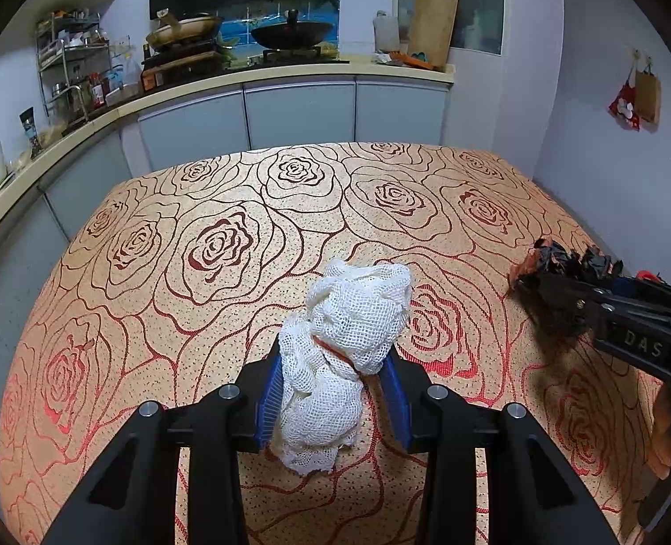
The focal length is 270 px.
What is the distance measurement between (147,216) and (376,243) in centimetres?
24.2

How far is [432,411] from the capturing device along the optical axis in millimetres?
70

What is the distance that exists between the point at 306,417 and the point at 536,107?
109.1 cm

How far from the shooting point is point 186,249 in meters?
0.20

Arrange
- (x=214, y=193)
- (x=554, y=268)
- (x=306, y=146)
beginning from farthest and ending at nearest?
(x=306, y=146), (x=214, y=193), (x=554, y=268)

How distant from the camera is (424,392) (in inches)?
3.01

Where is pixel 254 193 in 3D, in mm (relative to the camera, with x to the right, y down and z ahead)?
(-82, -81, 262)

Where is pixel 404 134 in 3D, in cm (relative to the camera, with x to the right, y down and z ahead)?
(26.3, -52.1, 91.2)

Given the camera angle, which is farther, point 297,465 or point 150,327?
point 150,327

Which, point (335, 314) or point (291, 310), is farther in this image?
point (291, 310)

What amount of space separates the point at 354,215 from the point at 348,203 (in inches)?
0.83

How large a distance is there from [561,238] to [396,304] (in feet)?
0.88

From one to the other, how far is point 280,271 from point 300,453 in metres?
0.12

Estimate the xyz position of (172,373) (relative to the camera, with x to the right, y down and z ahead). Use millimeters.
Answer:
(-94, 58, 130)

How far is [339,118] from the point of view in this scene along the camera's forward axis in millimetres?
815

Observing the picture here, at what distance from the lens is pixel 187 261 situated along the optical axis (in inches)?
7.61

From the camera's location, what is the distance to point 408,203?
9.86 inches

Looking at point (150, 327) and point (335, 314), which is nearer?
point (335, 314)

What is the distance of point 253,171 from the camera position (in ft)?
0.99

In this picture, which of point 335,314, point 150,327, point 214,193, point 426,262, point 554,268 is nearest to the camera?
point 335,314

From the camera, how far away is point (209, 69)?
0.69 metres

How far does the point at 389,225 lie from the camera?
0.22 metres

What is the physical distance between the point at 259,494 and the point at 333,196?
244mm
